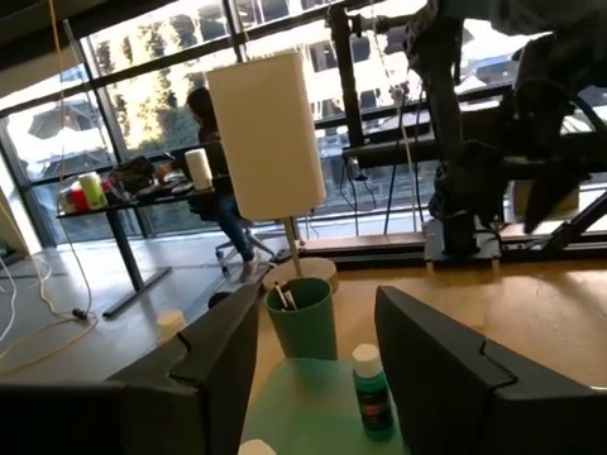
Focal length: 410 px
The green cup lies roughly 0.37m from the fingertips.
